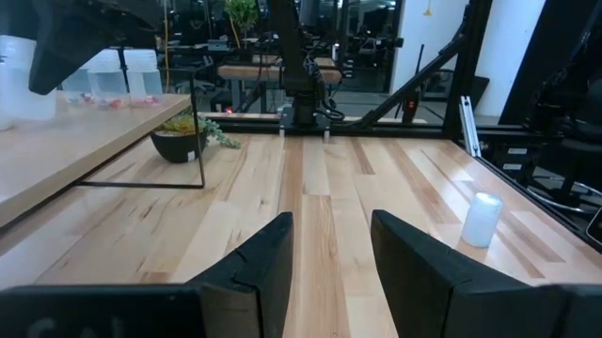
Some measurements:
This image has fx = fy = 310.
how far is the spot at pixel [548, 22] from the spot at pixel [84, 160] in real life
Tell me briefly.
Answer:
Just about 2053 mm.
depth check: the spot at pixel [548, 22] vs the spot at pixel [432, 257], which is farther
Tell me briefly.
Answer:
That's the spot at pixel [548, 22].
From this vantage point, how far off is the spot at pixel [84, 160]? Tell me briefly.
Answer:
220 mm or so.
Measure the straight-line distance from the spot at pixel [108, 182] to the spot at pixel [435, 39]. Tell me briefly.
Answer:
4080 mm
What's the z-distance of the spot at pixel [435, 39] from the camera? Tell me briefly.
Answer:
I'd say 3698 mm.
